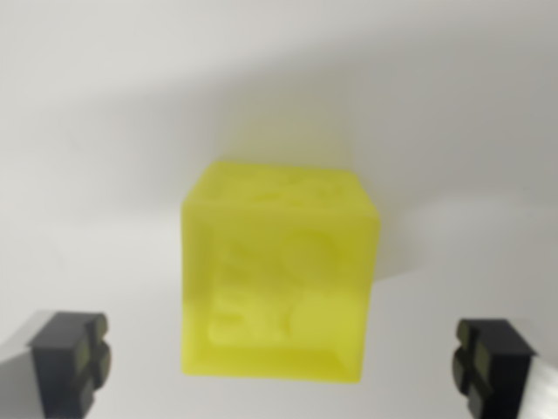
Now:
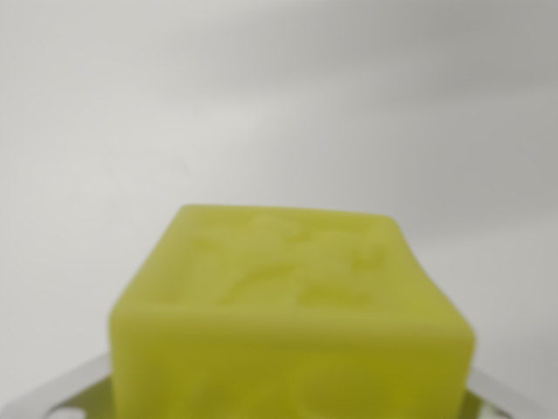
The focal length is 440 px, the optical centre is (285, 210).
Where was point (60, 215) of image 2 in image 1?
out of view
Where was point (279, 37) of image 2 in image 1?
out of view
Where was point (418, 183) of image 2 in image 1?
[536, 292]
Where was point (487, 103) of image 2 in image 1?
out of view
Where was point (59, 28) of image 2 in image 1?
out of view
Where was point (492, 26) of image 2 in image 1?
out of view
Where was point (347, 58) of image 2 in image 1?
[401, 33]
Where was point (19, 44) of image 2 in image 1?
out of view
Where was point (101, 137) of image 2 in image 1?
out of view
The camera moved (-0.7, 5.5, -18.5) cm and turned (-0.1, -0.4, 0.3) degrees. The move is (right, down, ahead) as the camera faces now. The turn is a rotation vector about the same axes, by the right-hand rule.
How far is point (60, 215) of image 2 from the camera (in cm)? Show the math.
In image 1: out of view, so can't triangulate
Depth: about 37.5 cm
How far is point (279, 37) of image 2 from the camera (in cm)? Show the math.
In image 1: out of view, so can't triangulate
Depth: about 33.2 cm
